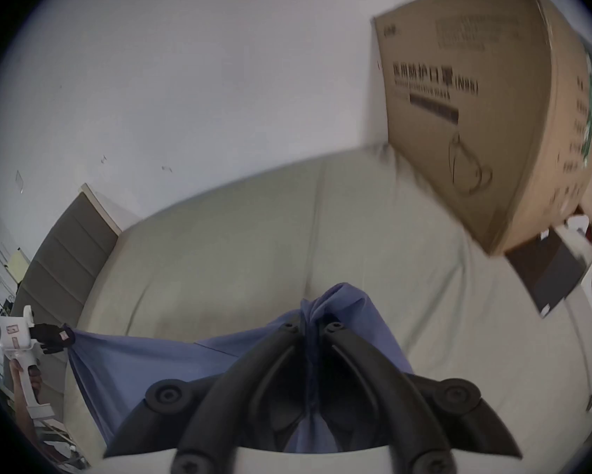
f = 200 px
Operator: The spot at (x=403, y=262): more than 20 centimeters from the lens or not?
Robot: Yes.
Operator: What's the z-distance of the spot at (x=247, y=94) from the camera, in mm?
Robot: 560 millimeters.
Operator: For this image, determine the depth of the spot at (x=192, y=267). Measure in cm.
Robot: 48.5 centimeters.
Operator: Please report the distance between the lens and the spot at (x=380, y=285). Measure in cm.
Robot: 31.8 centimeters.
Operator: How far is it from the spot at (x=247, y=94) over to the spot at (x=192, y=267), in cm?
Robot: 58.1 centimeters.
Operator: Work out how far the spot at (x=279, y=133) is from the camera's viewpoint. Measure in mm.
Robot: 669 millimeters.
